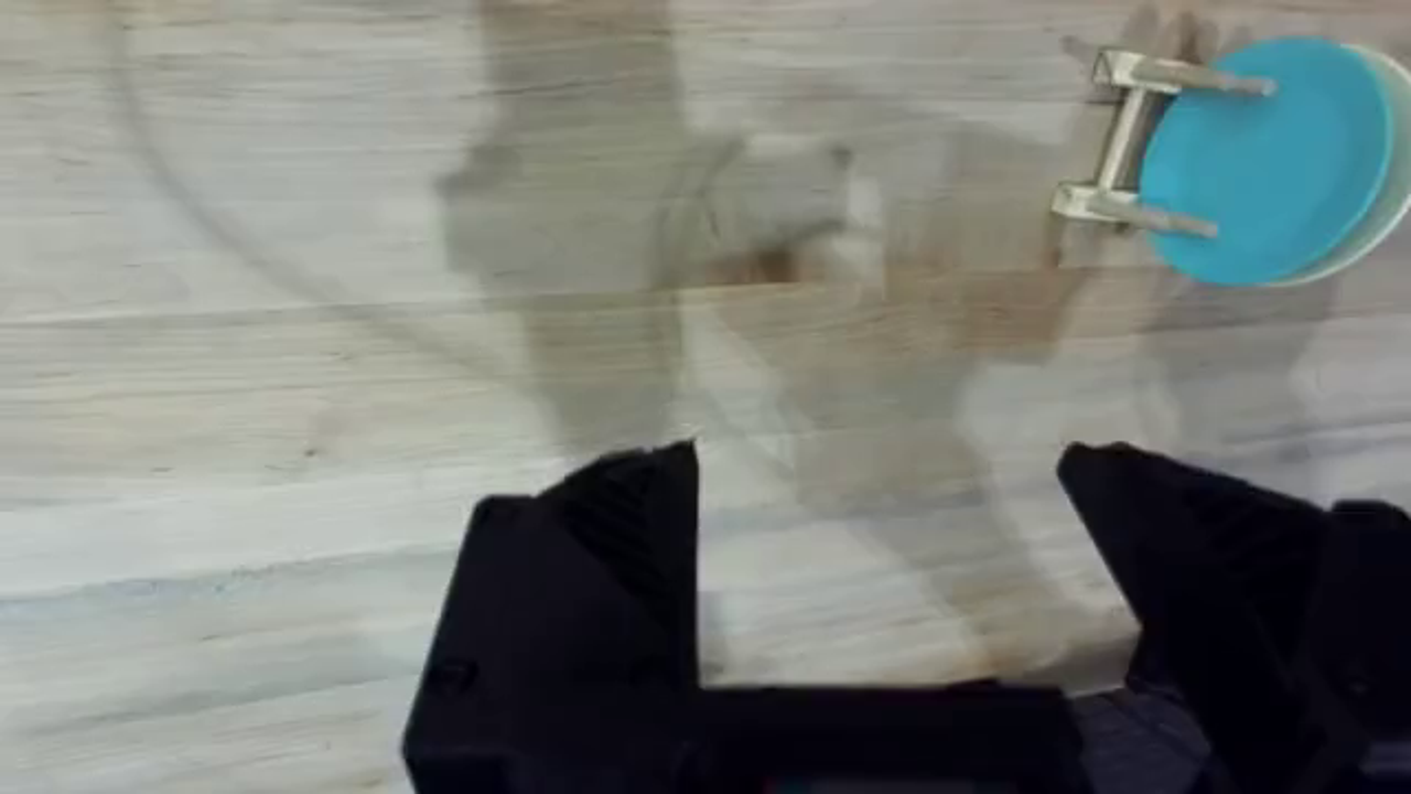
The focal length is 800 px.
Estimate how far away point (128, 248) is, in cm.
34.5
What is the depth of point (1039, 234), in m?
0.46
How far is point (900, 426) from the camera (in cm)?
48.8
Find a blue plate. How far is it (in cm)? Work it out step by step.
Position in the image: (1266, 164)
Edge pixels: (1195, 90), (1341, 237)
Size in pixels = sqrt((1341 - 1195)^2 + (237 - 90)^2) = 207 px
True size ≈ 10.5 cm
Depth = focal length * true size / size in pixels = 800 * 10.5 / 207 = 40.6 cm
